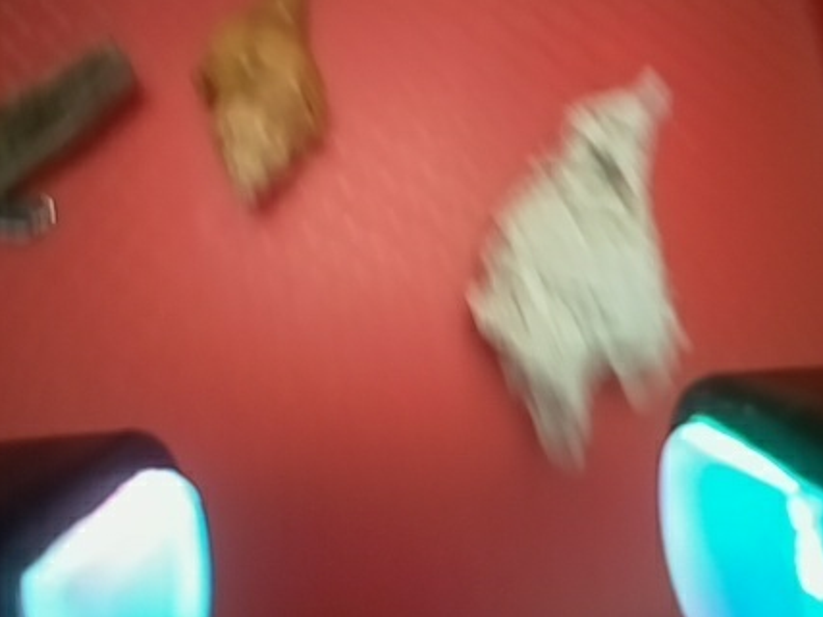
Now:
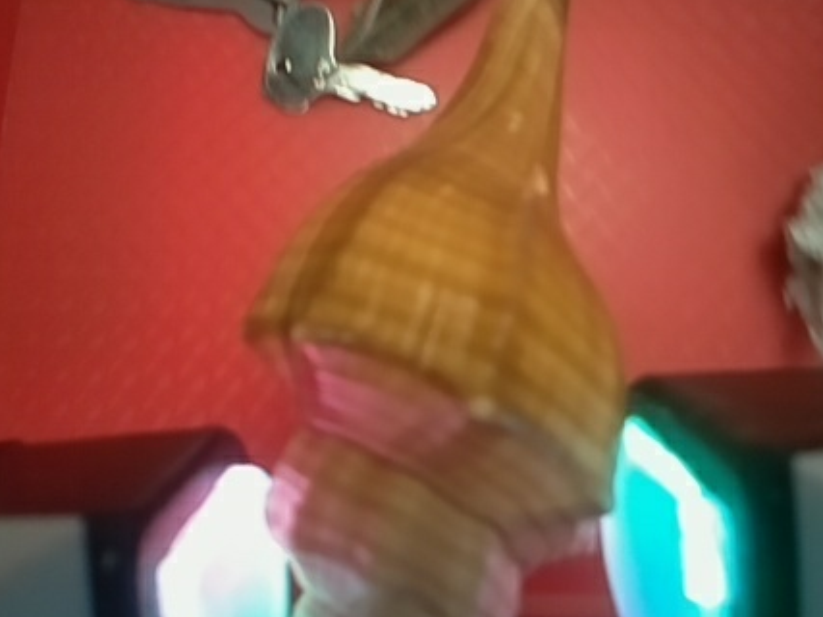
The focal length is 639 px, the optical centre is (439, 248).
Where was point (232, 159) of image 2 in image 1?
out of view
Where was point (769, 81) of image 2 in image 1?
[441, 104]
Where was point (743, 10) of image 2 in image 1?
[398, 25]
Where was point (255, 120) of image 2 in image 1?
out of view
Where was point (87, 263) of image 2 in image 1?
out of view
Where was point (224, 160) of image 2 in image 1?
out of view
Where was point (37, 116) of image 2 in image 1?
out of view
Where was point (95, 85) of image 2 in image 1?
out of view
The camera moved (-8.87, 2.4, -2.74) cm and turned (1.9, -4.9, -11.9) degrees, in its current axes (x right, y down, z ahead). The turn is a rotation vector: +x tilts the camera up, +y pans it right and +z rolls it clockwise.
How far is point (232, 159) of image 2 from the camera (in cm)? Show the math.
In image 1: out of view, so can't triangulate
Depth by eye ≈ 21.0 cm
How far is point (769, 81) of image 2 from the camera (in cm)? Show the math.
In image 1: (441, 104)
Lens distortion: too large to triangulate
Depth by eye ≈ 21.3 cm
